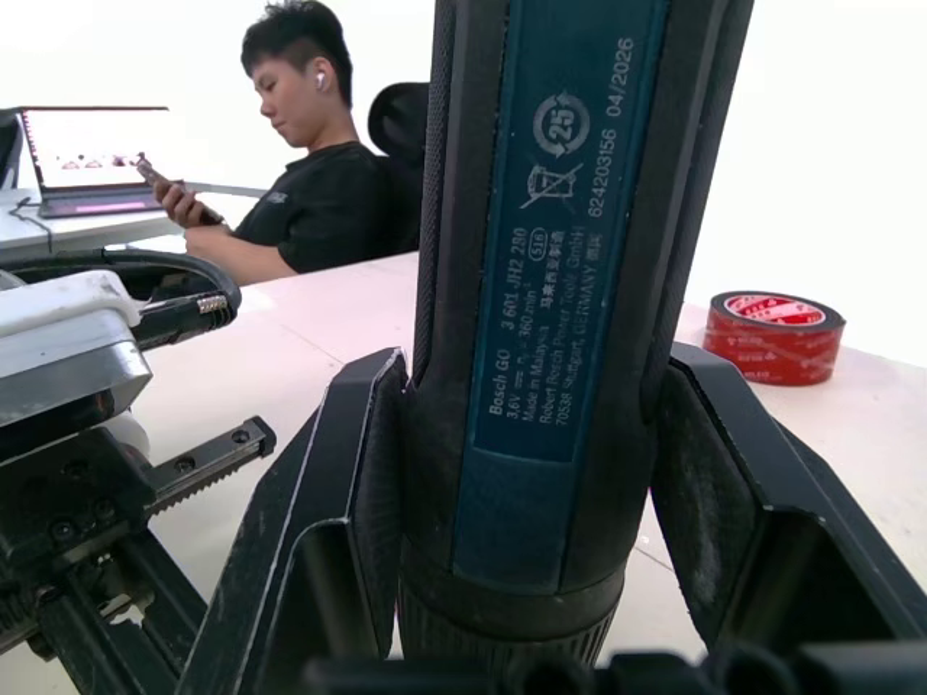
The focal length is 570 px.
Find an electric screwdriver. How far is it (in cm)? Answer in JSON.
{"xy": [577, 112], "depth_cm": 6.0}
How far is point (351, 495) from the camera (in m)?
0.061
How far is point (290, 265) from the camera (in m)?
0.910
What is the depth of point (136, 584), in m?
0.141
